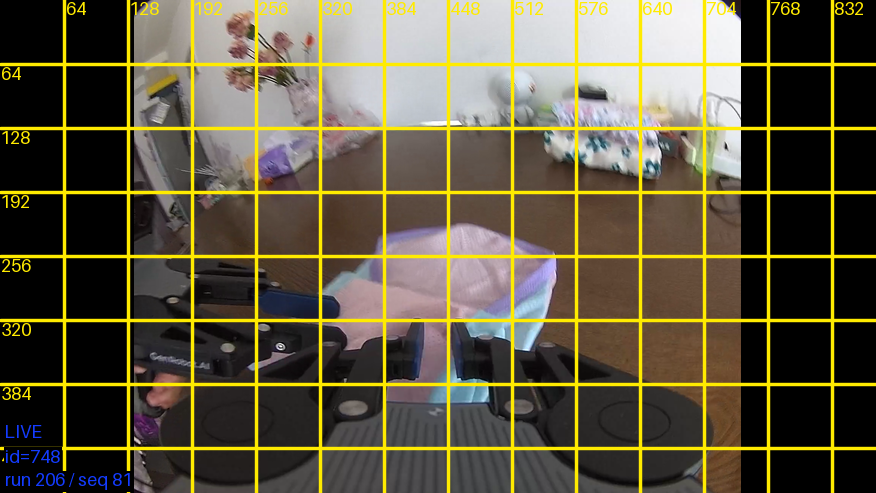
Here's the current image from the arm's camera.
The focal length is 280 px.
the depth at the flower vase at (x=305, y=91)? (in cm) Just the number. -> 72.9
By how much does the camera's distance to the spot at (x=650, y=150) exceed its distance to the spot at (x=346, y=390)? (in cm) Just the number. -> 21.6
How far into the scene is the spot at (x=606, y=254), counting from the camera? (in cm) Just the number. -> 22.2
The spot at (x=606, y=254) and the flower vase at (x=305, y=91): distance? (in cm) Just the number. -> 93.3
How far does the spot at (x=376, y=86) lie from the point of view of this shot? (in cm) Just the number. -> 70.6
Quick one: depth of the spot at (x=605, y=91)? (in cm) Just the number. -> 39.1
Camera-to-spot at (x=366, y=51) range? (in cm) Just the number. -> 63.8
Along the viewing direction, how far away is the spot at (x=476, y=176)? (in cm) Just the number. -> 38.9
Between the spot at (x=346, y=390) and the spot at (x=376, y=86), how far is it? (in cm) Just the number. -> 84.8
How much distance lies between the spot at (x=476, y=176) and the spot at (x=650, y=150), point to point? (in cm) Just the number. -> 25.5
